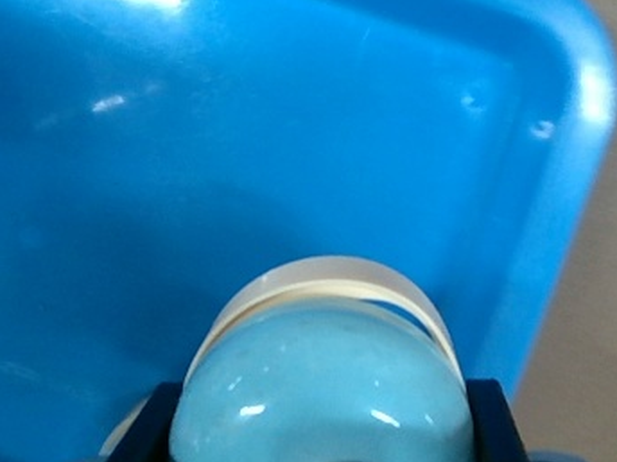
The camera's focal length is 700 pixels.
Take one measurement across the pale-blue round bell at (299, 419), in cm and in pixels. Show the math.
Actual size ≈ 5.3 cm
Edge pixels: (173, 419), (470, 419)
Size in the image = 470 − 173 = 297 px
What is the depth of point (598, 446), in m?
0.232
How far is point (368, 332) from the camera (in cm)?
12.3
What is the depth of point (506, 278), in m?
0.199
